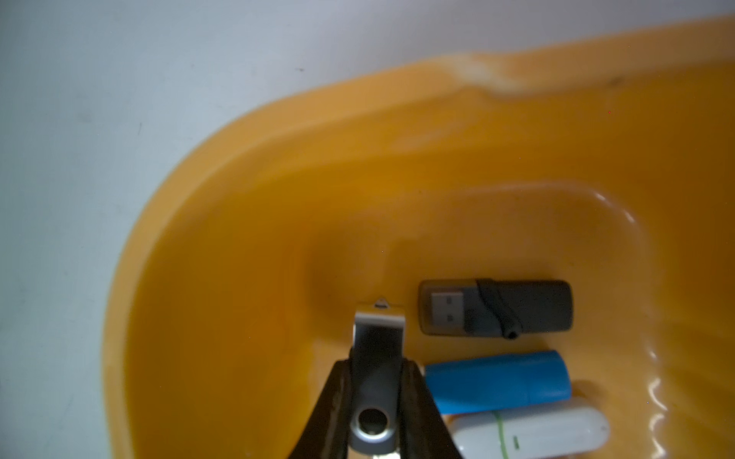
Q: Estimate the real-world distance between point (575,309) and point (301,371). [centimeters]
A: Approx. 11.2 centimeters.
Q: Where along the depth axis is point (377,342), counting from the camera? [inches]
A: Approx. 3.2 inches.
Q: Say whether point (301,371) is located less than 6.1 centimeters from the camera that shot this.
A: Nope.
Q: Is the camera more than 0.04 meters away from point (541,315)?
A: Yep.
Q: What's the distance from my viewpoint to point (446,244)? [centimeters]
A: Approx. 10.3 centimeters.
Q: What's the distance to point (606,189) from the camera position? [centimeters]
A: Approx. 9.4 centimeters.
